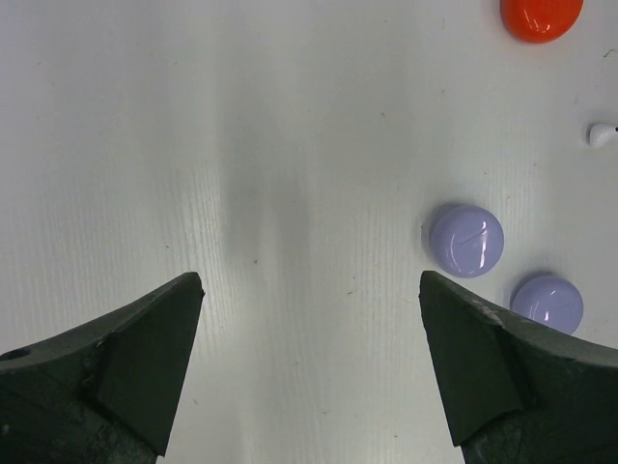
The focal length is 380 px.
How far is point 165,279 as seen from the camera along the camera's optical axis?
0.809 ft

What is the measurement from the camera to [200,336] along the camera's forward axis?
0.254m

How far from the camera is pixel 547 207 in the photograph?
0.269 meters

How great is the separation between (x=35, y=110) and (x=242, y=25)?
13.6 centimetres

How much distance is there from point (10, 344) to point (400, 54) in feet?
1.035

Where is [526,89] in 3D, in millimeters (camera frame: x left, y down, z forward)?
(-145, -97, 256)

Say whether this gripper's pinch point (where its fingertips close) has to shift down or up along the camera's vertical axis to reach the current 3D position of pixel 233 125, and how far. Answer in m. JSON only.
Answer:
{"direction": "up", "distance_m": 0.086}

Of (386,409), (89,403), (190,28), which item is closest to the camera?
(89,403)

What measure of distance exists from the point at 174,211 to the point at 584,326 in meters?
0.313

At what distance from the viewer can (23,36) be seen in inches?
8.61

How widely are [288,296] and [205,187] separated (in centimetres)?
9.1

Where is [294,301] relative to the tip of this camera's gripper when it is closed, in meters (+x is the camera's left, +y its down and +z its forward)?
(0.011, 0.029, 0.109)

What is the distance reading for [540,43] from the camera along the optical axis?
0.247m

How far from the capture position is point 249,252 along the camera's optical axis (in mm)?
250

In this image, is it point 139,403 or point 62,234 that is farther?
point 62,234

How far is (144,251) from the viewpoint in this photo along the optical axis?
0.243 metres

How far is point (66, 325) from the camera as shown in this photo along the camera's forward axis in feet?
0.799

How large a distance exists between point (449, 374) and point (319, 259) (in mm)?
147

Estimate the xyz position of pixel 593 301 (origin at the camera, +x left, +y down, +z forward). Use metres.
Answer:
(-0.212, 0.053, 0.284)

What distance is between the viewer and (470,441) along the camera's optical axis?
0.102 meters

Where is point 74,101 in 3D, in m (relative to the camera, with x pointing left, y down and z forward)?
(0.146, -0.079, 0.226)

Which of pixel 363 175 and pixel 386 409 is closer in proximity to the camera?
pixel 363 175

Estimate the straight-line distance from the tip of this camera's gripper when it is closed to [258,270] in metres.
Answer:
0.110

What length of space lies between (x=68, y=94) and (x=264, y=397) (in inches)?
9.21

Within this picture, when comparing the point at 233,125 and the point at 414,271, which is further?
the point at 414,271

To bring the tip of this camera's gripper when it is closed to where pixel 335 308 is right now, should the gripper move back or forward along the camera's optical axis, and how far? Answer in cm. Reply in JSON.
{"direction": "forward", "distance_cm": 11.3}

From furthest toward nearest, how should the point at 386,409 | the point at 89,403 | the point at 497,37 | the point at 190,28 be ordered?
the point at 386,409, the point at 497,37, the point at 190,28, the point at 89,403
